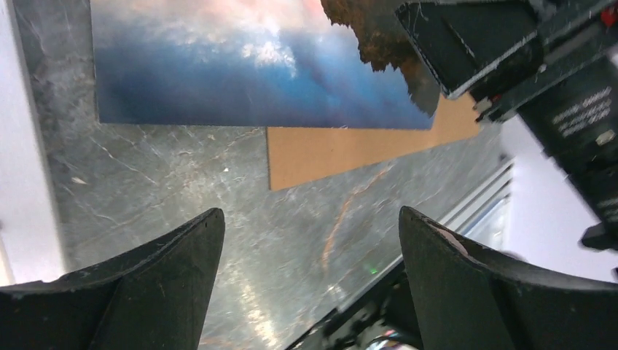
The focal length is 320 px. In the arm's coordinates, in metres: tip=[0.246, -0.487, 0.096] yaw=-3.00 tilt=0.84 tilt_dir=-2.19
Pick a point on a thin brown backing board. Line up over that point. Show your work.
Thin brown backing board: pixel (314, 153)
Spot straight below the gripper: (233, 173)
Error right in the image ≈ 0.067 m
Error up in the image ≈ 0.004 m
Image right, in the arm's axes = (cos(yaw), sin(yaw)) = (cos(-3.00), sin(-3.00)) = (-0.990, -0.141)
Image up, in the arm's axes = (-sin(yaw), cos(yaw)) = (0.141, -0.990)
Move = error right * image right + error up * image up = 0.067 * (-0.990, -0.141) + 0.004 * (0.141, -0.990) = (-0.066, -0.013) m
Target = tip + move = (0.246, -0.487) + (-0.066, -0.013) = (0.180, -0.500) m
Distance to move = sqrt((-0.066)^2 + (-0.013)^2) = 0.067 m
Lined up before the move (within 0.02 m)? 0.067 >= 0.02, so no
